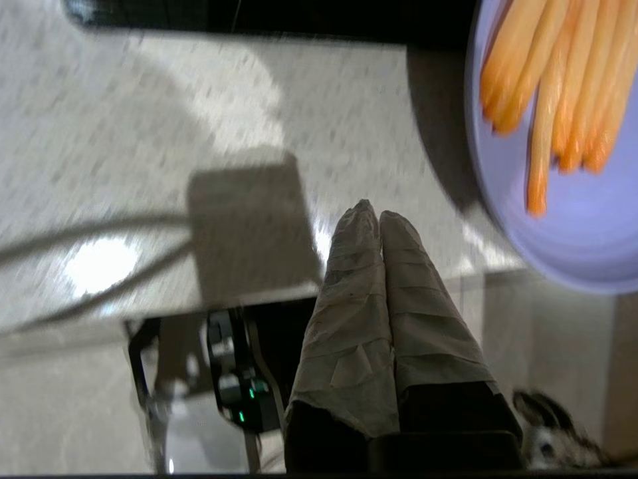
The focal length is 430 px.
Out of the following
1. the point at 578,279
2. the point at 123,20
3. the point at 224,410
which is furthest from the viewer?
the point at 224,410

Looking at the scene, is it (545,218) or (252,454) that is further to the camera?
(252,454)

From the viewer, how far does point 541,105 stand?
19.2 cm

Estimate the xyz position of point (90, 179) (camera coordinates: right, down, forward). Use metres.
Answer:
(-0.081, -0.021, 0.156)

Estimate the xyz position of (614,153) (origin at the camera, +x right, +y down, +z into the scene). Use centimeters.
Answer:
(15.4, -4.5, 22.0)

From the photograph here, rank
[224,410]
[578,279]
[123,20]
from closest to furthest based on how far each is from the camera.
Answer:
[123,20] < [578,279] < [224,410]

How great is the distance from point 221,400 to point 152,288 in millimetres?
730

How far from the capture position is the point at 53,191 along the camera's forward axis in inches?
6.04

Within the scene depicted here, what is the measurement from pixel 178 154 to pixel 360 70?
79 mm

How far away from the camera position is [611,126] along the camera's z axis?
20.2 cm

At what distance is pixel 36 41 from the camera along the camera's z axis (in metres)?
0.146

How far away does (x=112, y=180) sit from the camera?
0.158 metres

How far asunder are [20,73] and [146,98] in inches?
1.52

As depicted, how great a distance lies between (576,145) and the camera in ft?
0.654

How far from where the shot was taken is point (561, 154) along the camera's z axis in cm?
20.3

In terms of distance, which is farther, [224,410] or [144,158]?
[224,410]

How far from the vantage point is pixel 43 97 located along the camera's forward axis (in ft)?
0.487

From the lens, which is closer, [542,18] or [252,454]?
[542,18]

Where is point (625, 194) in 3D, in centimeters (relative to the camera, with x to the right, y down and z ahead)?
(16.6, -2.4, 22.8)

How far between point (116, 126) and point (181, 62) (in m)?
0.033

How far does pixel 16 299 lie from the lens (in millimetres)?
156

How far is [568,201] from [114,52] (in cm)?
21.5

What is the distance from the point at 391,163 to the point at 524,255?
0.241 feet
